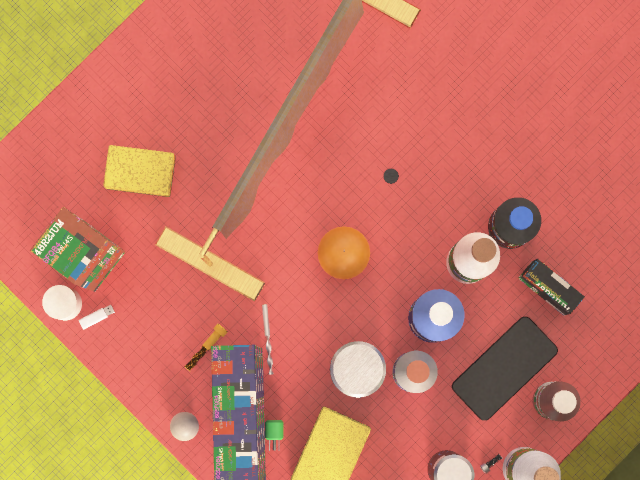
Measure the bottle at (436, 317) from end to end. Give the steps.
Actual span ≈ 6.7 cm
Endpoints: (424, 293), (447, 338)
Span in pixels = √((447 − 424)² + (338 − 293)²) = 51 px
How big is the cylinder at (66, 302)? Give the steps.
Actual span ≈ 5.3 cm
Endpoints: (42, 302), (81, 302)
Span in pixels = 81 − 42 = 39 px
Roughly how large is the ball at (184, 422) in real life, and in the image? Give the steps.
Actual span ≈ 3.8 cm
Endpoints: (184, 412), (184, 440)
Span in pixels = 440 − 412 = 28 px
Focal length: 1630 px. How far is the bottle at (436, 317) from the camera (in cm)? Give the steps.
Depth = focal length × actual span ÷ span in pixels = 1630 × 6.7 ÷ 51 = 214.1 cm
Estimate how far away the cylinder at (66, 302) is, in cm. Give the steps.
Depth = focal length × actual span ÷ span in pixels = 1630 × 5.3 ÷ 39 = 221.5 cm
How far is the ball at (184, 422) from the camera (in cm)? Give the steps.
Depth = focal length × actual span ÷ span in pixels = 1630 × 3.8 ÷ 28 = 221.2 cm
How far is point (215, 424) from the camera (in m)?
1.975
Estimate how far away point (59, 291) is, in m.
2.220
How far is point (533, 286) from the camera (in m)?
2.233
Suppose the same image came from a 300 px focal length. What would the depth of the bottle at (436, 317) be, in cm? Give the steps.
Depth = focal length × actual span ÷ span in pixels = 300 × 6.7 ÷ 51 = 39.4 cm
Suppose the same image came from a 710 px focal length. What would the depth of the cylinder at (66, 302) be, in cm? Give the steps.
Depth = focal length × actual span ÷ span in pixels = 710 × 5.3 ÷ 39 = 96.5 cm
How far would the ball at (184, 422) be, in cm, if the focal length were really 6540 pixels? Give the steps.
Depth = focal length × actual span ÷ span in pixels = 6540 × 3.8 ÷ 28 = 887.6 cm
